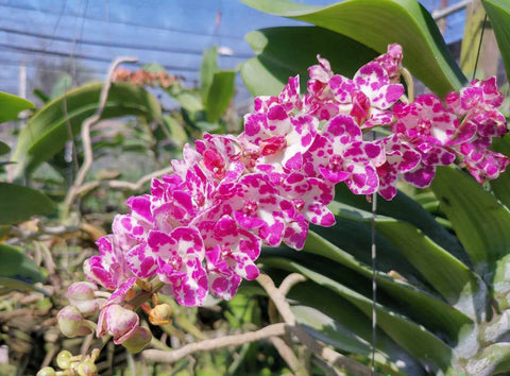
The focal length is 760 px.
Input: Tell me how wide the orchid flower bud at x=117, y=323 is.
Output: About 1.7 cm.
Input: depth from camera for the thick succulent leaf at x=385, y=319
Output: About 50.8 cm.
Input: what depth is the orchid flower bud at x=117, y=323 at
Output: About 32.9 cm.
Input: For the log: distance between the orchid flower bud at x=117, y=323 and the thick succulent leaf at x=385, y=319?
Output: About 23.4 cm.
